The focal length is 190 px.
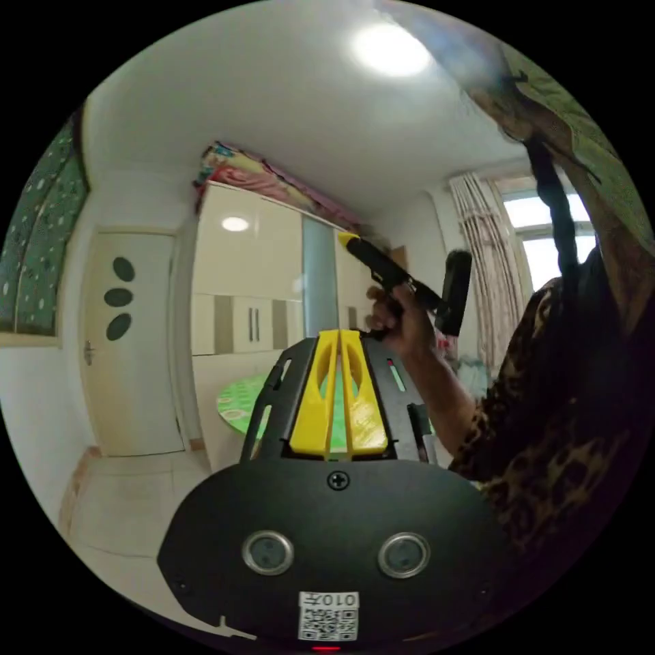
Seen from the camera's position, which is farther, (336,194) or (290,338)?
(336,194)

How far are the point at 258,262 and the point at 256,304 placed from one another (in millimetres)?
378

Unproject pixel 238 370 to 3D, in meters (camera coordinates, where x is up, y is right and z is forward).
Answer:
(-0.272, -0.700, 1.367)

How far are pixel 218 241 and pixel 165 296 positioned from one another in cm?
84.5

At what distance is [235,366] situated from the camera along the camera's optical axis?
1353 mm

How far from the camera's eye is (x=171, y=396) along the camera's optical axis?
4.675ft

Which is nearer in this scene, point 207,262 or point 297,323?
point 207,262

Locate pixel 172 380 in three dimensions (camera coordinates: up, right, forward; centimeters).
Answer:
(-44.1, -151.0, 145.5)

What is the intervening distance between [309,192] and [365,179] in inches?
33.77

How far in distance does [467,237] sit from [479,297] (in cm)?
81.5

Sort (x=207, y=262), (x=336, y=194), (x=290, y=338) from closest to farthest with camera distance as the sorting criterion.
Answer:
(x=207, y=262)
(x=290, y=338)
(x=336, y=194)

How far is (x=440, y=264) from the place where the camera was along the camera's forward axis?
2.550m

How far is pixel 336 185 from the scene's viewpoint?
2.260 meters

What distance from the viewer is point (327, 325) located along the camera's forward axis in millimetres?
2071

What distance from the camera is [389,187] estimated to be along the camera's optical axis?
2373 mm

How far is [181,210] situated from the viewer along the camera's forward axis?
1.511m

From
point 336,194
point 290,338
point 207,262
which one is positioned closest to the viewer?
point 207,262

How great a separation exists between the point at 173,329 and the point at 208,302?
729mm

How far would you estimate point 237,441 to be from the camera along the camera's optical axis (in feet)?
4.217

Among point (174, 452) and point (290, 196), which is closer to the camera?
point (174, 452)

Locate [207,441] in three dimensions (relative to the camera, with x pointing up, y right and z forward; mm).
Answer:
(-781, -894, 1103)

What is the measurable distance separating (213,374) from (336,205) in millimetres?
2641

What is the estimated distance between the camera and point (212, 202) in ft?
3.950
